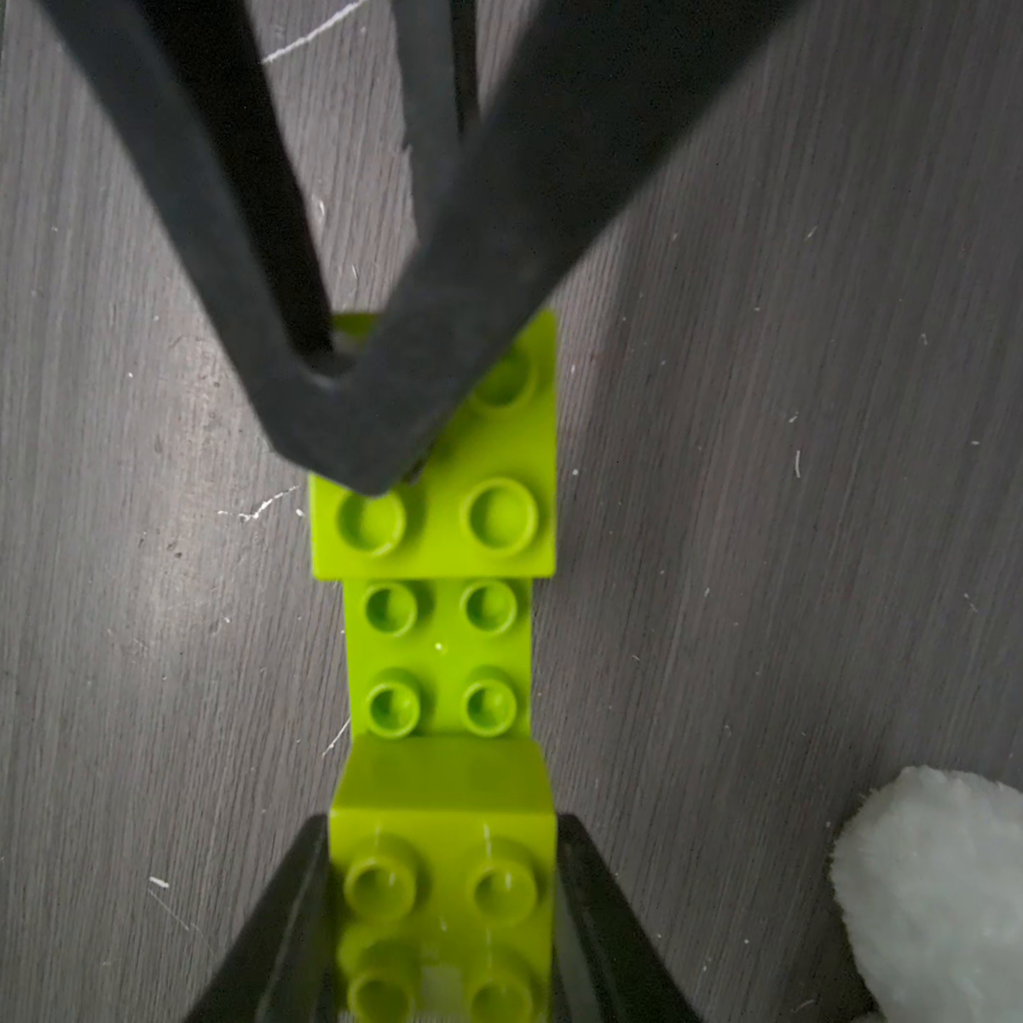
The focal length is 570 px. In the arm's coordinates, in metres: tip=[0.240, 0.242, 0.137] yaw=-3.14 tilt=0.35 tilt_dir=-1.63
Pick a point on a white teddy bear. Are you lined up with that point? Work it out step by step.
White teddy bear: pixel (967, 885)
Spot straight below the gripper: (449, 612)
Error right in the picture ≈ 0.158 m
Error up in the picture ≈ -0.062 m
Picture right, in the arm's axes = (cos(yaw), sin(yaw)) = (cos(-3.14), sin(-3.14)) = (-1.000, -0.002)
Picture up, in the arm's axes = (-sin(yaw), cos(yaw)) = (0.002, -1.000)
Move = error right × picture right + error up × picture up = 0.158 × (-1.000, -0.002) + (-0.062) × (0.002, -1.000) = (-0.158, 0.062) m
Target = tip + move = (0.240, 0.242) + (-0.158, 0.062) = (0.082, 0.304) m
Distance to move = √((-0.158)² + 0.062²) = 0.170 m
Lined up (within 0.02 m)? 0.170 ≥ 0.02, so no
